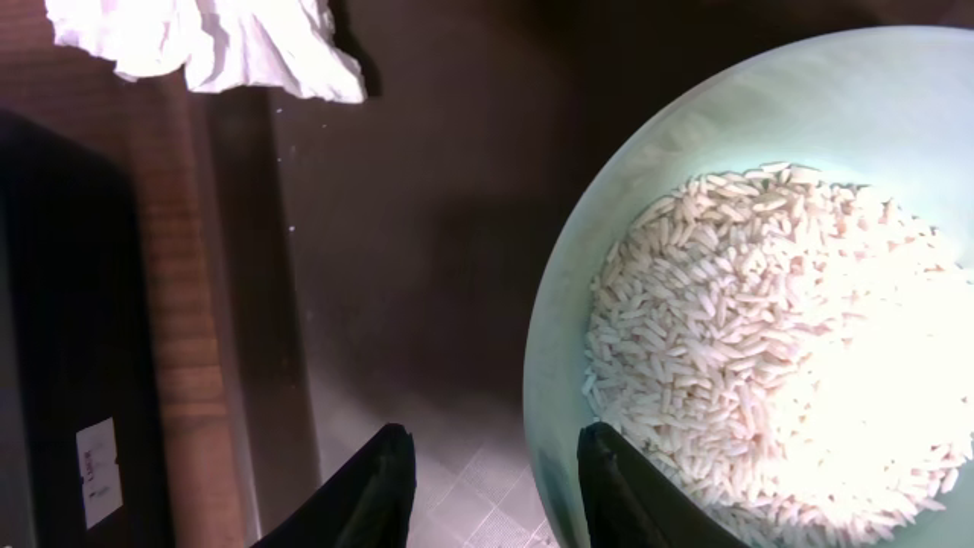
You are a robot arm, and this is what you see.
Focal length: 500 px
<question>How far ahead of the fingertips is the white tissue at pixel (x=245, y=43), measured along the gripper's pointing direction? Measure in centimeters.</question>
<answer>Roughly 6.1 cm.</answer>
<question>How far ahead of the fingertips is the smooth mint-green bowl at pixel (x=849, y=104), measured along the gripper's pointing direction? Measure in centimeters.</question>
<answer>Roughly 3.4 cm.</answer>
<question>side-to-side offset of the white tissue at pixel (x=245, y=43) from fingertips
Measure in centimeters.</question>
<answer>5.9 cm to the left, approximately.</answer>
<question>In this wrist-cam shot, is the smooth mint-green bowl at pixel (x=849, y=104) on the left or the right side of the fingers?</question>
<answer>right</answer>
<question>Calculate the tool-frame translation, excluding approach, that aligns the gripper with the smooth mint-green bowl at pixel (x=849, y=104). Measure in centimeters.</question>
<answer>Shift 7.4 cm to the right and 6.0 cm up.</answer>
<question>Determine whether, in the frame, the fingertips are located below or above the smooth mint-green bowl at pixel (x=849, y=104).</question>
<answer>The fingertips appear below the smooth mint-green bowl at pixel (x=849, y=104) in the frame.</answer>
